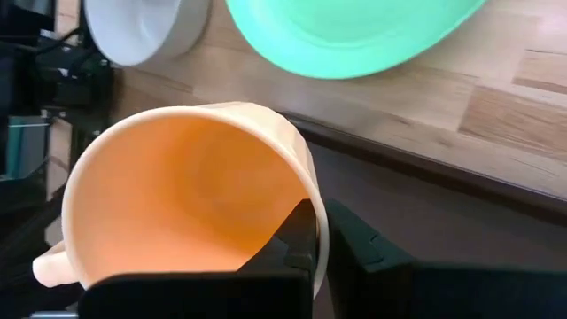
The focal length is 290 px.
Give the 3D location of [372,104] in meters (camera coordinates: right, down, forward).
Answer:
(0.077, -0.051, 0.261)

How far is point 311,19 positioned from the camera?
0.27 metres

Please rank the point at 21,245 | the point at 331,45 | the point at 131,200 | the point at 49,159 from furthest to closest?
the point at 49,159 > the point at 21,245 > the point at 331,45 > the point at 131,200

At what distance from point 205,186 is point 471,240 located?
215mm

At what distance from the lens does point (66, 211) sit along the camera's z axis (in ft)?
0.31

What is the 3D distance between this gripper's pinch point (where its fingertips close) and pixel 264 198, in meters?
0.06

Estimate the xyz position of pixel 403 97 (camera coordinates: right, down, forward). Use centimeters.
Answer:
(10.0, -5.5, 24.8)

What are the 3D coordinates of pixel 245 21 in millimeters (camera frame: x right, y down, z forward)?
(-42, -136, 278)

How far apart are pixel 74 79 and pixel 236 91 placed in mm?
261

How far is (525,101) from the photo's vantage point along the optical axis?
0.21m

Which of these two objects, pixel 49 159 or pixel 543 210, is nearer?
pixel 543 210

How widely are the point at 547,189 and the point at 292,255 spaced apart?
23.7 centimetres

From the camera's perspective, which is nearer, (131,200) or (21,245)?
(131,200)

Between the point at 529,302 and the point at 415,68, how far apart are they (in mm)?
240

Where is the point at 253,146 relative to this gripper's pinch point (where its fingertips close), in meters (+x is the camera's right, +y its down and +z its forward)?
(-0.029, -0.026, 0.044)

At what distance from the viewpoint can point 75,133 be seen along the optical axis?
1.638ft

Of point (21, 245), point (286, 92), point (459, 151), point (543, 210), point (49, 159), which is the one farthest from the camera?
point (49, 159)

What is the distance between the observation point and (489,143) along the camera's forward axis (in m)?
0.22

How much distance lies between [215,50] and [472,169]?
0.978ft

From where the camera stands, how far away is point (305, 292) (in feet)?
0.12

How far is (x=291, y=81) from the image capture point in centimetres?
30.0

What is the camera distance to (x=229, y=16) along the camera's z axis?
1.082 feet

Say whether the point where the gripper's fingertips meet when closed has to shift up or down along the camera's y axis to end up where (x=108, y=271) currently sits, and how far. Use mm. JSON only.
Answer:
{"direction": "down", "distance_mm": 24}

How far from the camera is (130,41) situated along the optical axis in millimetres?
367

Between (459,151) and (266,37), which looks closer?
(459,151)

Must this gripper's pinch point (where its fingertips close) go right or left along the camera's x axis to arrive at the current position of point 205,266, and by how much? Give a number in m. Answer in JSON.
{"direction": "left", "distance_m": 0.050}

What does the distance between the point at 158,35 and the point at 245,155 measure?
31.4 centimetres
